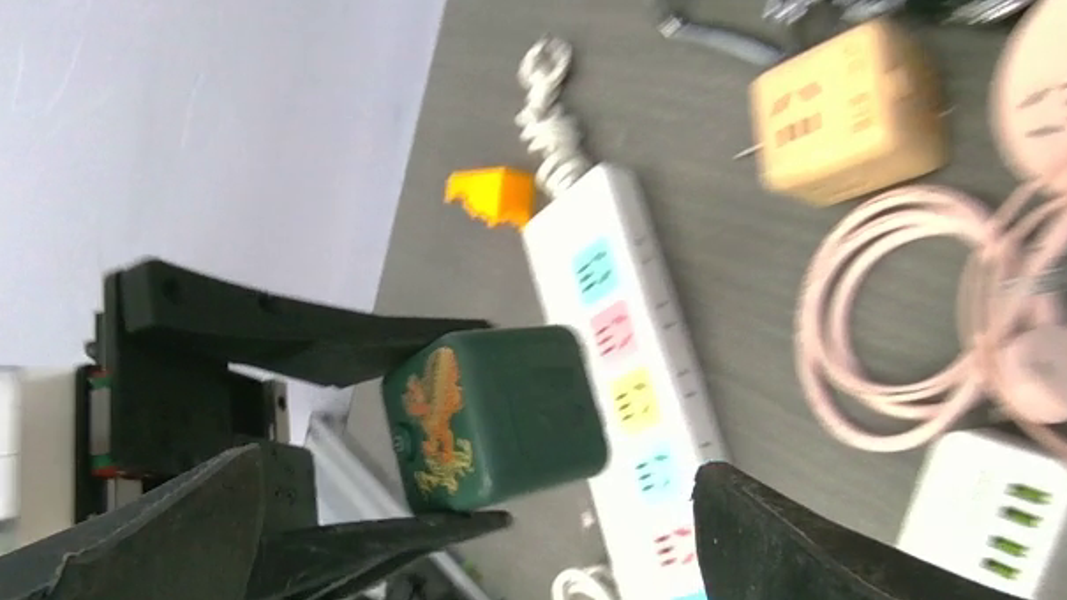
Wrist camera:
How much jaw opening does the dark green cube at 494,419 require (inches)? About 2.8 in.
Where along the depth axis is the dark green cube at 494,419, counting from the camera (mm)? About 240 mm.
